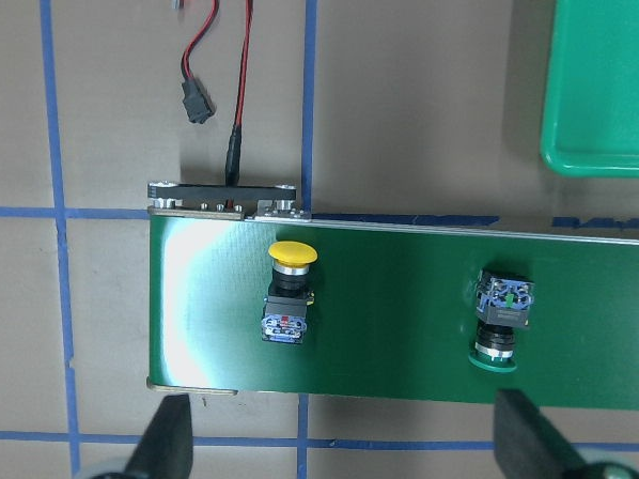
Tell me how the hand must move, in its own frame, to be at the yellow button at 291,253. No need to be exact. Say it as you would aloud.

left by two centimetres; up by one centimetre; forward by twenty-five centimetres

